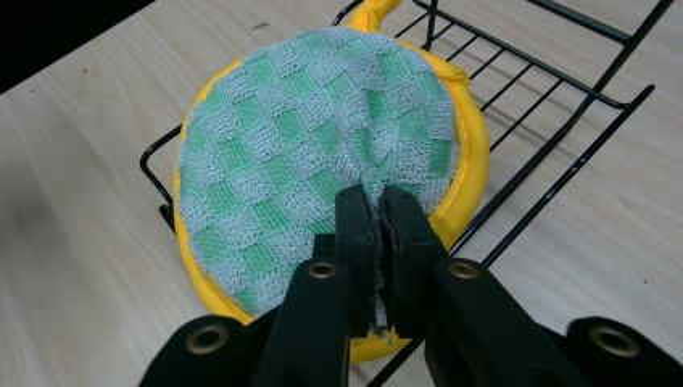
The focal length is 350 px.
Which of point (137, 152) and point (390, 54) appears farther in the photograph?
point (137, 152)

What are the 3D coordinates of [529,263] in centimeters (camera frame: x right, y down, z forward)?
(9.4, 3.4, 17.2)

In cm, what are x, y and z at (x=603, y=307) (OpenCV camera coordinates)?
(12.1, 5.2, 16.0)

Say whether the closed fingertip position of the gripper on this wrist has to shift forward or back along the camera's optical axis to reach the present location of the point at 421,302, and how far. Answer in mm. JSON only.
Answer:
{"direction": "back", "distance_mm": 34}

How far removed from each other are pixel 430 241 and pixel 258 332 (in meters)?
0.040

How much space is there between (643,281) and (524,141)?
0.089 metres

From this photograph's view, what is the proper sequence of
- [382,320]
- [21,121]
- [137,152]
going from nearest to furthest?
[382,320], [137,152], [21,121]

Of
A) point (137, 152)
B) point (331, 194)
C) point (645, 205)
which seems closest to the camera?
point (331, 194)

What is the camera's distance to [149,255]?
203 mm

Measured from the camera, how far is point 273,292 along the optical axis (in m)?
0.105

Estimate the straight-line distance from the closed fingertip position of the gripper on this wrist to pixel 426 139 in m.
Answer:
0.033

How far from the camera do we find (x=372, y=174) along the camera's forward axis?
4.26 inches

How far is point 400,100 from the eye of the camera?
116 millimetres

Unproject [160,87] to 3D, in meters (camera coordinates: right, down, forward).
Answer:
(-0.137, -0.081, 0.265)

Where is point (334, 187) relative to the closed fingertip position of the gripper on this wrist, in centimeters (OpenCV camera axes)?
(-1.1, -1.0, -0.4)

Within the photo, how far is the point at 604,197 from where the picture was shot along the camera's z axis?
0.596 ft

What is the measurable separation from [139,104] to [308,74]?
0.652ft

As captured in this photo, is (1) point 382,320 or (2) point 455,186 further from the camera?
(2) point 455,186

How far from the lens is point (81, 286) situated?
0.656 ft

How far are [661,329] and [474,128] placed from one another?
0.123m

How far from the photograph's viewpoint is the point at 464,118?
142 mm

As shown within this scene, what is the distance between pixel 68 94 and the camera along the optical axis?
27.6 centimetres

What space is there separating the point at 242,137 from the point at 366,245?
0.067 meters

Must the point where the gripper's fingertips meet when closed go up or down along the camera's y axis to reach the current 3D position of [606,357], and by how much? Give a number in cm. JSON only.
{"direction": "down", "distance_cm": 1.6}

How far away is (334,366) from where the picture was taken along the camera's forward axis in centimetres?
5.0

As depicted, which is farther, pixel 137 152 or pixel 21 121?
pixel 21 121

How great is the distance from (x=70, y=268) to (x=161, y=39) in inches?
7.60
